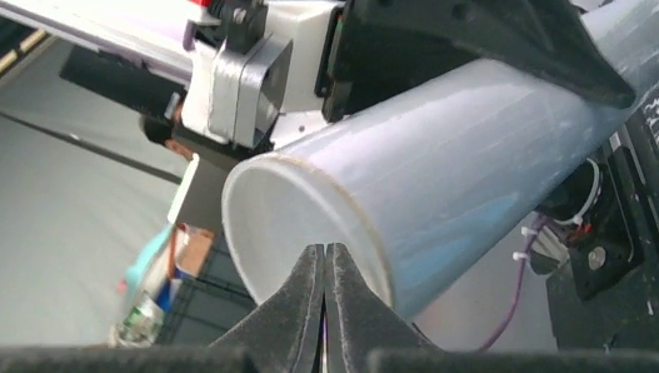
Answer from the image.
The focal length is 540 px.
Query: Estimate depth: the surface at (34, 233). Round it.
Result: Relative to the camera, the surface at (34, 233) sits at a depth of 9 ft.
Query: What distance is the surface at (19, 302) from the camera at? Round it.
Result: The surface at (19, 302) sits 9 ft from the camera.
Query: Estimate depth: the surface at (83, 110). Round it.
Result: Looking through the camera, the surface at (83, 110) is about 11 ft away.
Query: Measured from the camera, is the surface at (404, 160) farther than the surface at (155, 277)? (yes/no)
Result: no
Query: Is the surface at (445, 234) farther from the camera than the surface at (522, 91)? (yes/no)
Result: no
